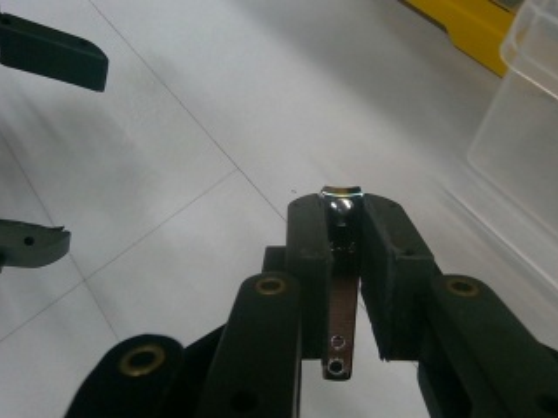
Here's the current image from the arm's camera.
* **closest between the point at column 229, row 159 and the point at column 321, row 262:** point at column 321, row 262
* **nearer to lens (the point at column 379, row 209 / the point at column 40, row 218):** point at column 379, row 209
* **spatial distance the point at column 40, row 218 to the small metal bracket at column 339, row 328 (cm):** 18.3
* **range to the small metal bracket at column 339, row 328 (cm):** 9.0
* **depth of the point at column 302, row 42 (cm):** 23.4
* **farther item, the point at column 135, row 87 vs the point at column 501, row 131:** point at column 135, row 87
